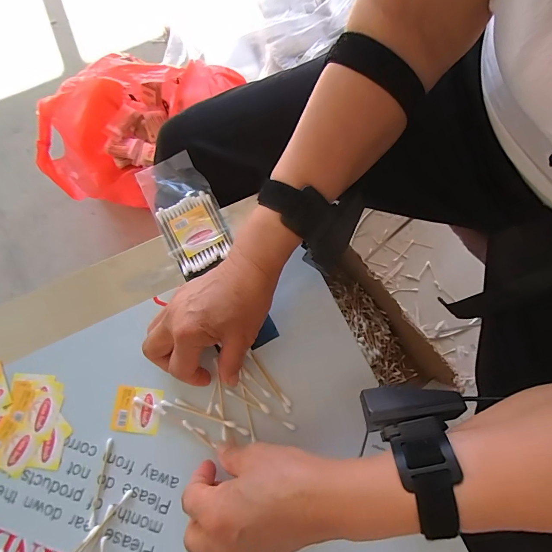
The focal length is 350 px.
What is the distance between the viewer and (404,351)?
0.751 meters

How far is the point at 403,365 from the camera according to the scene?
745 millimetres

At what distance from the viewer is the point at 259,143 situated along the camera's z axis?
34.0cm

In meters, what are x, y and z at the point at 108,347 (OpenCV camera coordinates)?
(-0.161, 0.069, 0.333)

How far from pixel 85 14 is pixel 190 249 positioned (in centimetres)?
111.3

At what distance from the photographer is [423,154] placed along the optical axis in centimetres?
32.2

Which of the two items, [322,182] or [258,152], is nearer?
[322,182]

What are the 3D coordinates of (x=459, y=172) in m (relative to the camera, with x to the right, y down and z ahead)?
(0.172, -0.097, 0.324)

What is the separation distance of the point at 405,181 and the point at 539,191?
10.7cm

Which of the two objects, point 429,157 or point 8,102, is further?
point 8,102

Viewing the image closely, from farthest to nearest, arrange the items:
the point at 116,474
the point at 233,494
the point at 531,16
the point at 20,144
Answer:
the point at 20,144 → the point at 116,474 → the point at 233,494 → the point at 531,16

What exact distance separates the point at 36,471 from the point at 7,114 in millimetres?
989

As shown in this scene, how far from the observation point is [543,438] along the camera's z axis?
0.636 ft

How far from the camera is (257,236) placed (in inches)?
10.68

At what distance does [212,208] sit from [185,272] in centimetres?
7.2

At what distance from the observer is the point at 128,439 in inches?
12.43

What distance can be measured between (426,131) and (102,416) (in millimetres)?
393

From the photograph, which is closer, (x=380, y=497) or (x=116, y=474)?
(x=380, y=497)

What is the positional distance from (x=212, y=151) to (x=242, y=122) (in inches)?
1.58

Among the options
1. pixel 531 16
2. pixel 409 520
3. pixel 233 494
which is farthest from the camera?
pixel 233 494

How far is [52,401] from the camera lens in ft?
1.053

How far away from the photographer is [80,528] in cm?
29.7

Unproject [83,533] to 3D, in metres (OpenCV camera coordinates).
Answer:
(-0.165, 0.220, 0.296)
